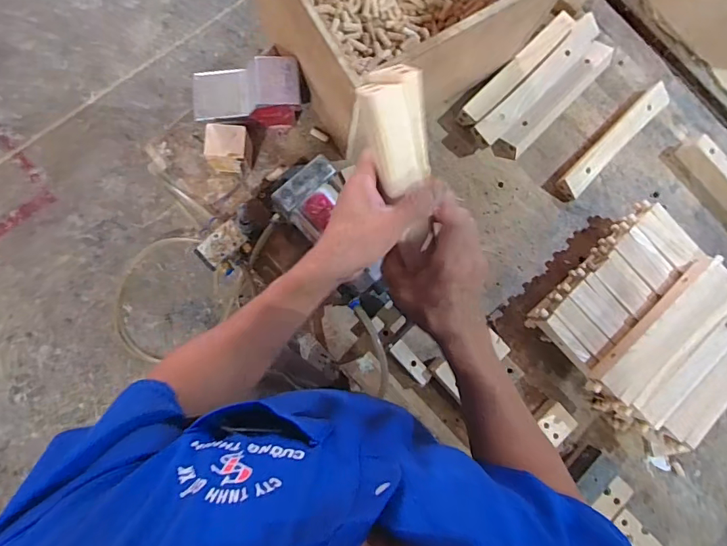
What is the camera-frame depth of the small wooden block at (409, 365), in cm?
71.1
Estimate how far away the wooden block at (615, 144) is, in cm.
79.0
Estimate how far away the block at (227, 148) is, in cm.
70.0
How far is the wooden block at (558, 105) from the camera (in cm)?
78.5
